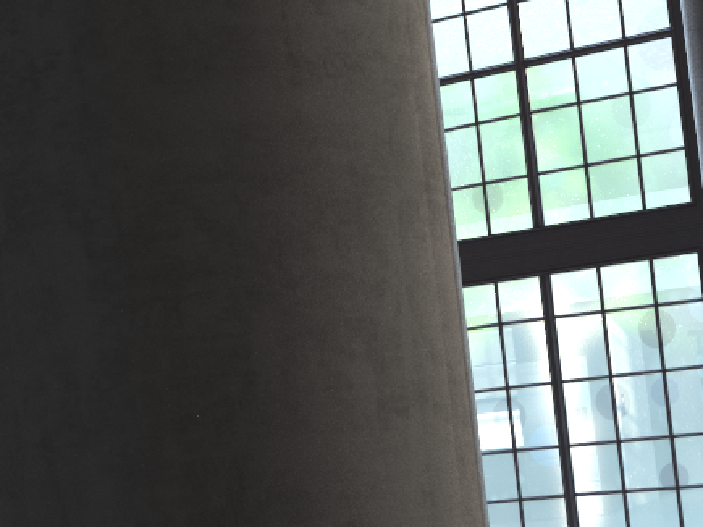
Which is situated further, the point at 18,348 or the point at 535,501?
the point at 535,501

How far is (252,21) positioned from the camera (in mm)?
1212

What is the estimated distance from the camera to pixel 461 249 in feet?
31.7

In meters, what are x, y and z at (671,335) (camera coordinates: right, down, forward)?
(2.03, 0.46, 8.98)

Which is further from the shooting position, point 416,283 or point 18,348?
point 416,283

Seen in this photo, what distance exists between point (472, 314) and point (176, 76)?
8.53 metres

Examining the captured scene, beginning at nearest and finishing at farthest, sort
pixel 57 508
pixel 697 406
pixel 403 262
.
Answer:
1. pixel 57 508
2. pixel 403 262
3. pixel 697 406

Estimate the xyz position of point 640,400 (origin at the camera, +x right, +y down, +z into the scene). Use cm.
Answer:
(186, 87, 906)

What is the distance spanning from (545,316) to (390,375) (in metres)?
8.23

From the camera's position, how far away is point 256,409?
117 centimetres

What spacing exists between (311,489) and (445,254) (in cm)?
28

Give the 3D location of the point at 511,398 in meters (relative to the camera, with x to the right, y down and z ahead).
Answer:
(1.07, 0.90, 9.50)

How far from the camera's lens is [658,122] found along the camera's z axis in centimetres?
908

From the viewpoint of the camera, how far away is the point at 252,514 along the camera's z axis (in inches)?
45.6

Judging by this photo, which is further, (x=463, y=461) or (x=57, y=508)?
(x=463, y=461)

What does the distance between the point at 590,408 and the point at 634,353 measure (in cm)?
47

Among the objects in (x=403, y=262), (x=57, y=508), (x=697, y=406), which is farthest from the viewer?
(x=697, y=406)

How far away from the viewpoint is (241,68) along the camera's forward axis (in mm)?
1203

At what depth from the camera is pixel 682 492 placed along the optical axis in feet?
29.2

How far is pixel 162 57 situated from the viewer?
3.91 feet

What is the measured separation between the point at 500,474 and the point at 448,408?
837 centimetres

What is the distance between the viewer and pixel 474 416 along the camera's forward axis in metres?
1.37
